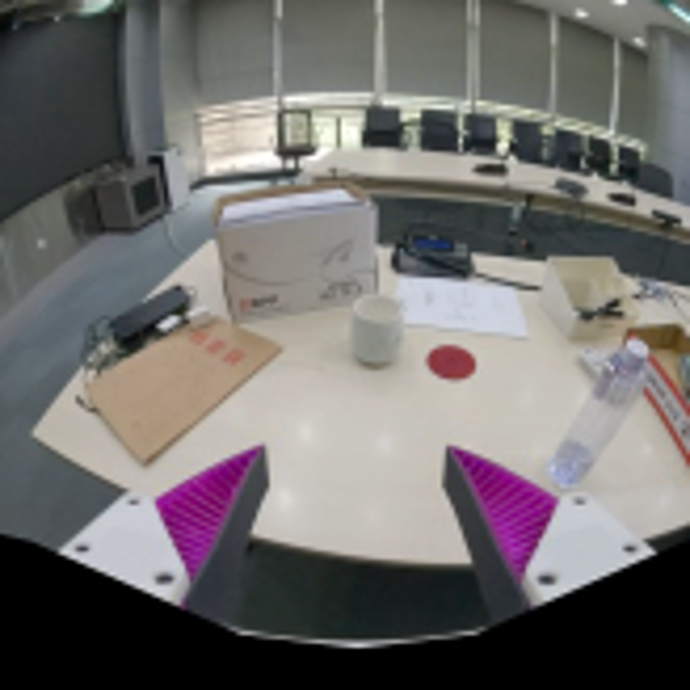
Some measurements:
Q: At what distance from the camera does the spot at column 161, row 153 appear? Round it.
A: 3.4m
Q: What's the range from the camera to the spot at column 443, row 56? Round it.
A: 3.8m
Q: I'm trying to figure out if the spot at column 633, row 342 or the spot at column 161, row 31 is closer to the camera. Which?
A: The spot at column 633, row 342
